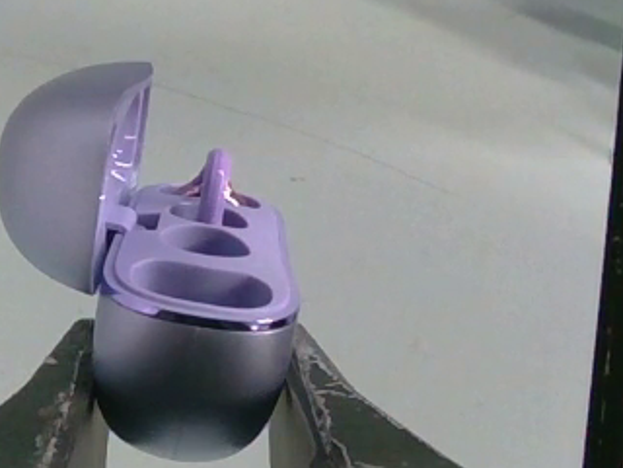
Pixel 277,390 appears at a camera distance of 11.9 cm.
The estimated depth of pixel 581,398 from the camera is 46.0 cm.
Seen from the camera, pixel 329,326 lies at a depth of 43.0 cm.
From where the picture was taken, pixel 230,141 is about 45.5 cm away.
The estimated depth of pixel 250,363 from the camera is 11.4 cm.
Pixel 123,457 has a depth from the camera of 8.4 cm.
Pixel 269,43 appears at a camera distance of 49.0 cm.
